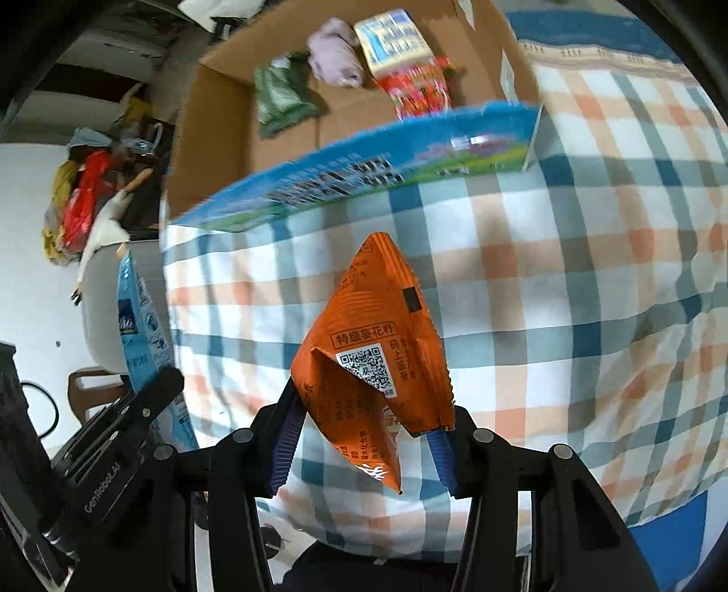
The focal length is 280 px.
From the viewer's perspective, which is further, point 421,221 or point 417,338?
point 421,221

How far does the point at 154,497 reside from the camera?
0.153 ft

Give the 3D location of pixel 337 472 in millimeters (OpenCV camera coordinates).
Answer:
(-26, 176, 267)

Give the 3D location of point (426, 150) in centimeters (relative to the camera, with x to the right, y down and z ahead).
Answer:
(4.2, -10.1, 15.7)

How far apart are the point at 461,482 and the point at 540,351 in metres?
0.171

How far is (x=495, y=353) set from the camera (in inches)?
8.06

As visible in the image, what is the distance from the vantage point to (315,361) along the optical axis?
0.316ft

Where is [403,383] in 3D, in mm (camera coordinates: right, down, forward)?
(13, 23, 84)

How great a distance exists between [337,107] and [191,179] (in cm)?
17.0

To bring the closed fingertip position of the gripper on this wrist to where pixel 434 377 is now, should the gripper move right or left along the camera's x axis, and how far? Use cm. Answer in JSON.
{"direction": "right", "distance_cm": 2.1}

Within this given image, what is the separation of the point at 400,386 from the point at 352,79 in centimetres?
29.7

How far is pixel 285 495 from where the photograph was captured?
30.5cm

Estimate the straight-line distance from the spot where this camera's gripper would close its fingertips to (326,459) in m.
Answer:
0.195

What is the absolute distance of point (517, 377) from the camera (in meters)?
0.198

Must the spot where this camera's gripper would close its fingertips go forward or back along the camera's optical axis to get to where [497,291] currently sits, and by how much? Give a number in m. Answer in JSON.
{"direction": "forward", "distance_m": 0.071}

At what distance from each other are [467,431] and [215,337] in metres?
0.337

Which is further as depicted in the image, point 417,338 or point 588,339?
point 588,339

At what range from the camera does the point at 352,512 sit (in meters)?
0.263

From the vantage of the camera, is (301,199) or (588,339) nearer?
(588,339)

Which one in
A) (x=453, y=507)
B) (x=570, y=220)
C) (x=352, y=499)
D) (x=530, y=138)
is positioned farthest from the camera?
(x=352, y=499)

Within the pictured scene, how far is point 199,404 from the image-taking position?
0.369 meters

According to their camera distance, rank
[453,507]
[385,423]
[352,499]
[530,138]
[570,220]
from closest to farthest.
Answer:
[385,423], [530,138], [570,220], [453,507], [352,499]

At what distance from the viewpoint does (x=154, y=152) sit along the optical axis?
126.1 centimetres

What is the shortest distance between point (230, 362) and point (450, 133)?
0.331 meters

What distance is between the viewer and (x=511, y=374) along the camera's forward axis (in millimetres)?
200

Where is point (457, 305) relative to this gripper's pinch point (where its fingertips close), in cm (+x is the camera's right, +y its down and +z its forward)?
(7.5, -3.9, 8.5)

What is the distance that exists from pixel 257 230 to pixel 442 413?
28.2 centimetres
